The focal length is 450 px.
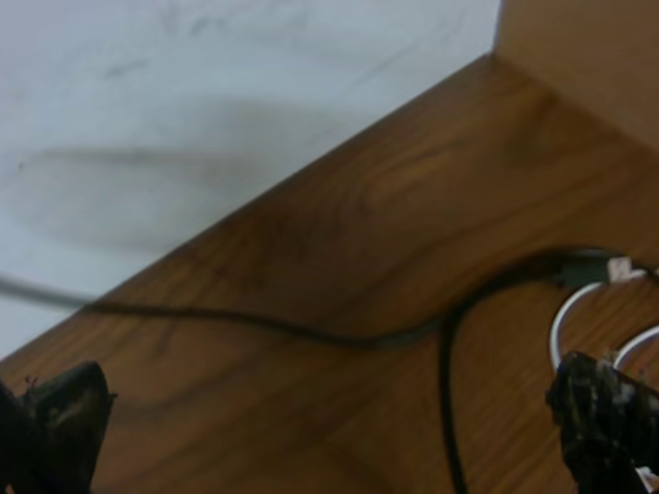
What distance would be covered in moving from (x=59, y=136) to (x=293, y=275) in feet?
0.50

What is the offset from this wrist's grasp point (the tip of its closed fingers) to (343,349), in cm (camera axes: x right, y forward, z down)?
(1.1, 17.0, 2.6)

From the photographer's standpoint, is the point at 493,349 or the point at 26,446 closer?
the point at 26,446

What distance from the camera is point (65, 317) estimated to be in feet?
0.95

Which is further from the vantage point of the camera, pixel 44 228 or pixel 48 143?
pixel 44 228

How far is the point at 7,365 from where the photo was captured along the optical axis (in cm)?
28.0

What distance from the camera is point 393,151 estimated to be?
0.34m

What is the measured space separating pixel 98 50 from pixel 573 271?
0.925ft

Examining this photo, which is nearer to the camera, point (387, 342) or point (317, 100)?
point (387, 342)

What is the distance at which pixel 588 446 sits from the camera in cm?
8.4

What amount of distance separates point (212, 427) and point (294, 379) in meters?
0.05

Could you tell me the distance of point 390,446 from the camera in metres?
0.23

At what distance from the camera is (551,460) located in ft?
0.73

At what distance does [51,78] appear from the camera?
0.19m

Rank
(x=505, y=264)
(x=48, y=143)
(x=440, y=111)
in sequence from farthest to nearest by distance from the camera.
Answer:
(x=440, y=111)
(x=505, y=264)
(x=48, y=143)

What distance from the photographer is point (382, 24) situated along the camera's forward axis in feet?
0.95

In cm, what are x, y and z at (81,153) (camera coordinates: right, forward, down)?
(-12.5, 22.1, -4.8)

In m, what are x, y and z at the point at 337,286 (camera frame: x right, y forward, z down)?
(0.005, 0.288, 0.025)

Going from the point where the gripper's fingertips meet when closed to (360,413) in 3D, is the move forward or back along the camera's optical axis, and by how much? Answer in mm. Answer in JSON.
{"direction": "forward", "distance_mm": 150}

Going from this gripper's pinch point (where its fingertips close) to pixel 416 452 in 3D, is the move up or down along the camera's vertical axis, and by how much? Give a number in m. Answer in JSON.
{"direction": "down", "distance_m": 0.072}

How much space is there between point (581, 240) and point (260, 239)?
0.21 m

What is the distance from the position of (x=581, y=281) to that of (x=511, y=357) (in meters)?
0.07

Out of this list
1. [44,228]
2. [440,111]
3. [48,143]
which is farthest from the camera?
[440,111]

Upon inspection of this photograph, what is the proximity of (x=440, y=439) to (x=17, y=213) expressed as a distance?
24.7 centimetres

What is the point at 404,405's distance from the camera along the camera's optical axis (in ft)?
0.80

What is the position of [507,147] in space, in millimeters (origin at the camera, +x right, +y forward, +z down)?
(132, 333, -74)

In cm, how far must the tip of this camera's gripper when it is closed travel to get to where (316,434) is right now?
16.1
